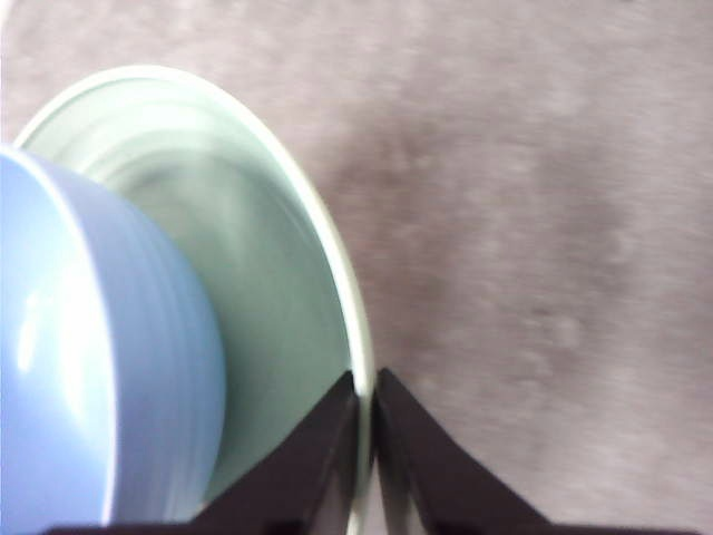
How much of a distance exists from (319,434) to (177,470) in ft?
0.137

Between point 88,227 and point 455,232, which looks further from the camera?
point 455,232

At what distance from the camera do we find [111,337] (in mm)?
101

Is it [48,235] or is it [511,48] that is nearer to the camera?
[48,235]

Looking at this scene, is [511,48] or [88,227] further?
[511,48]

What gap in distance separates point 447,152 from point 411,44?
0.085 meters

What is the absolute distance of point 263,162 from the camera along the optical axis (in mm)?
147

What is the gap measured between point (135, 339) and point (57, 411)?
99 mm

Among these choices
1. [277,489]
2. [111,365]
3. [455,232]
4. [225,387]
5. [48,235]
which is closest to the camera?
[277,489]

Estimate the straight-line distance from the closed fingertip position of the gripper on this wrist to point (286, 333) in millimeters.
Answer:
35

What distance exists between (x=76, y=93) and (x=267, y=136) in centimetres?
8.4

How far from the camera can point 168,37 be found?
0.472 meters

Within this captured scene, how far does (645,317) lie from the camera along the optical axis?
0.201 meters

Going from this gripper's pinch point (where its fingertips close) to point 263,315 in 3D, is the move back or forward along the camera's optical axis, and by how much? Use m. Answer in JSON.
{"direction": "forward", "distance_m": 0.028}

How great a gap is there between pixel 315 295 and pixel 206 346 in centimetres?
3.2

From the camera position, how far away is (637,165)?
221 millimetres

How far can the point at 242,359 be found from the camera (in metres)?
0.154

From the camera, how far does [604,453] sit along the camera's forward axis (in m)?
0.194

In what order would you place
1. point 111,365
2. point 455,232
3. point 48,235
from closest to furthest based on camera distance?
point 111,365 < point 48,235 < point 455,232

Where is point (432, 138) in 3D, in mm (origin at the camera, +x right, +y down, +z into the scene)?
(38, -71, 281)

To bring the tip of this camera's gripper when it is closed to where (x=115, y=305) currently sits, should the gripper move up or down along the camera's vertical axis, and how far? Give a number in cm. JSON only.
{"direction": "up", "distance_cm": 2.1}

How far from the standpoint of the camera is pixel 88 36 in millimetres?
568

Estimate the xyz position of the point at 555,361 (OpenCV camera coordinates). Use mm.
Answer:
(80, 40, 213)

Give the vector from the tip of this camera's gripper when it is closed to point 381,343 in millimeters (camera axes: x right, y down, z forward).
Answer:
(7, 10, 134)

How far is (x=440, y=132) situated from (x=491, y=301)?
0.103 meters

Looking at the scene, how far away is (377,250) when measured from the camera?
10.89 inches

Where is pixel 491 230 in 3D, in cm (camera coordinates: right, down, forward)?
(6.2, -1.8, 24.6)
